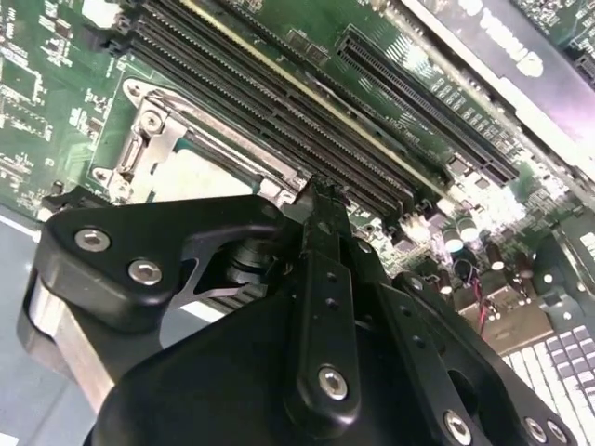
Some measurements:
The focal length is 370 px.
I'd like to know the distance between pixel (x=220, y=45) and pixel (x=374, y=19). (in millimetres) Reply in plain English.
Estimated: 56 mm.
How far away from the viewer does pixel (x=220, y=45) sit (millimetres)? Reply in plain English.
Its depth is about 136 mm.
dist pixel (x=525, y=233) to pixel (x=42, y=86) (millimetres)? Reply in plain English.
I'd say 233 mm.
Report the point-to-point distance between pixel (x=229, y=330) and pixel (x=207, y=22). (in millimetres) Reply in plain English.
roughly 112 mm
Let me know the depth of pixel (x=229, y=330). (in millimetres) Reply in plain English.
The depth is 72 mm.
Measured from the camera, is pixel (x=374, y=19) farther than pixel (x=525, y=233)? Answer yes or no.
no
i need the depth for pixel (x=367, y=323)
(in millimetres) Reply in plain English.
It's about 93 mm away.
